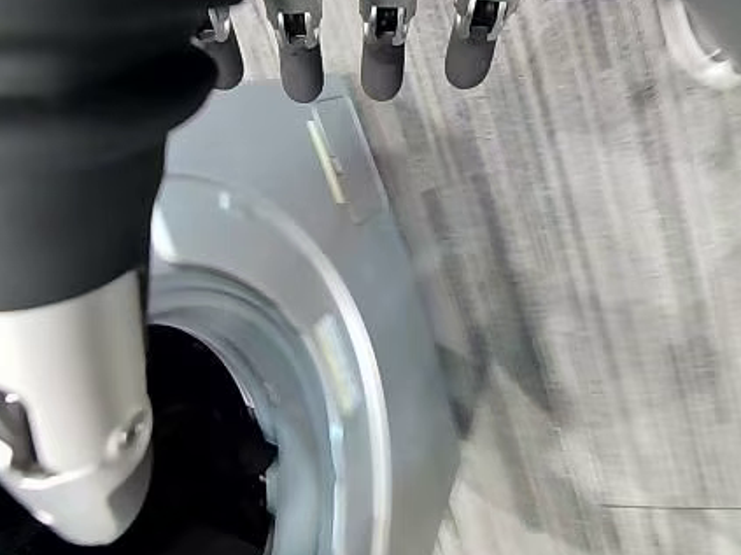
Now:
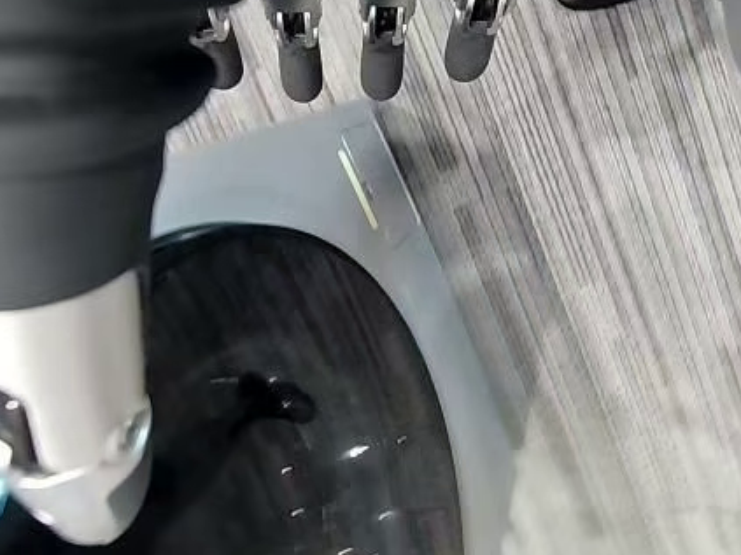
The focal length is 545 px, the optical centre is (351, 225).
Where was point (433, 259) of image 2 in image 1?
[397, 242]
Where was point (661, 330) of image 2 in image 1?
[612, 324]
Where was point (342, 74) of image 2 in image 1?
hidden
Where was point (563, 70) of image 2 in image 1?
[537, 56]
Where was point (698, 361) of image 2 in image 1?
[645, 357]
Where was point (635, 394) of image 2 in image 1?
[581, 388]
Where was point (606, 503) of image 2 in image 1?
[546, 496]
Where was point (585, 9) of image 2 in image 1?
out of view
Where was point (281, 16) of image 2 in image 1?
on the gripper
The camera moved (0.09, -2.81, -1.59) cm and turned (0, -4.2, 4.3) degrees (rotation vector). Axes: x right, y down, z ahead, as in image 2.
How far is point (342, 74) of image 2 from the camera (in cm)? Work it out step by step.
Same point in image 1: hidden, so can't triangulate
Depth by eye ≈ 63.6 cm
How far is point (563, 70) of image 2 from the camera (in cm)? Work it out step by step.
Same point in image 1: (537, 56)
Lens distortion: small
With the camera's turn undone = (537, 56) rotated by (0, 4.2, -4.3) degrees = (569, 36)
Parallax in y = 36 − 70 = -34 px
Pixels from centre = 36 − 225 = -189 px
Depth = (focal length × move down − pixels from centre × move ahead) ÷ parallax = (545 × (-2.81) − (-189) × (-1.59)) ÷ (-34) = (-1531.45 − 300.51) ÷ (-34) = -1831.96 ÷ (-34) = 53.9 cm
